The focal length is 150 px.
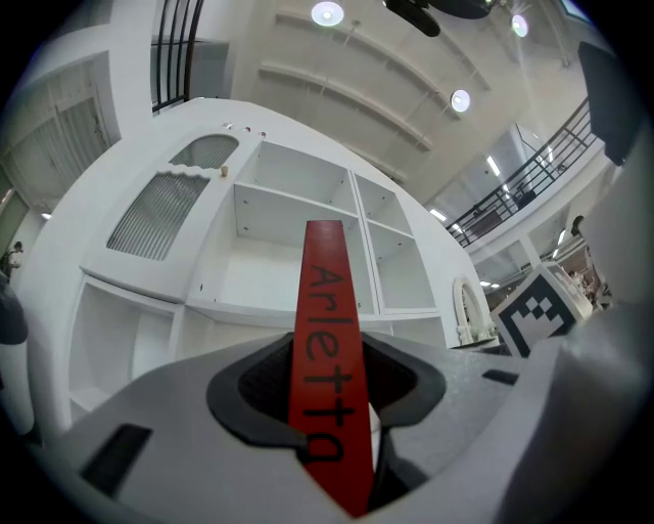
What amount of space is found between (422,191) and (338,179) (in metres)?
5.705

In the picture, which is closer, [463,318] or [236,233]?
[236,233]

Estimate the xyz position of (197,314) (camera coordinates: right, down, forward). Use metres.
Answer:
(-0.263, 0.111, 0.252)

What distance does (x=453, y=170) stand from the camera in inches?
145.22

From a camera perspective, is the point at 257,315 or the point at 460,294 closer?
the point at 257,315

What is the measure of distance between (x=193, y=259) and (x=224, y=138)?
51.8cm

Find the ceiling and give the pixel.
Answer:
(336, 92)

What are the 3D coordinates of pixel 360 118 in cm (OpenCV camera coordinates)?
(95.0, -408.7, 349.6)

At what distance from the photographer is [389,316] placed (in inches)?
14.39

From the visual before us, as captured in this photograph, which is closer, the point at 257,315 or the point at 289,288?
the point at 257,315

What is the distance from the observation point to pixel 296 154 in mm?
581

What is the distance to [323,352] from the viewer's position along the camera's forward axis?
0.092 meters

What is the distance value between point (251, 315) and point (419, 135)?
630.9cm

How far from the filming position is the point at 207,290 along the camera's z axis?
1.024 ft

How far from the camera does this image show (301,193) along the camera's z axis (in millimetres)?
769

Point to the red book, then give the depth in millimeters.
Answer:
[325,348], 94 millimeters

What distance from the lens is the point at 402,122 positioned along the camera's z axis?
3518mm

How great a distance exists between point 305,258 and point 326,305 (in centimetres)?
4.5

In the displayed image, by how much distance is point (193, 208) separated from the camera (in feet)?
0.879
